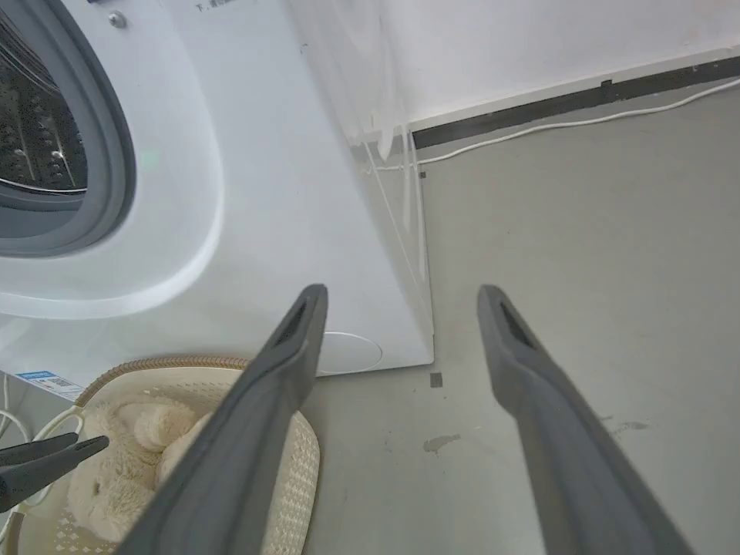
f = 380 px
Assess if the point at (343, 146) is at a larger distance from the camera than the point at (696, 88). (yes/no) -> no
Guess how far the point at (271, 395) is from the lens. Report lengths in inches. -> 2.9 inches
how far apart the point at (696, 88) and the point at (247, 398)
Report lengths in inches. -> 37.6 inches
Between the point at (636, 301) and the point at (343, 146), what's the distance? Report lengths in inches. -> 17.9 inches
From the point at (271, 395), how far is the point at (466, 377)? Report lengths in inches. -> 17.9 inches
The point at (466, 377): more than 10 inches from the lens or not? (yes/no) -> yes
The point at (636, 301) or the point at (247, 398): which one is nearer the camera? -> the point at (247, 398)
Determine whether the point at (410, 306) is positioned at a distance of less than 30 inches from the camera. (yes/no) -> yes
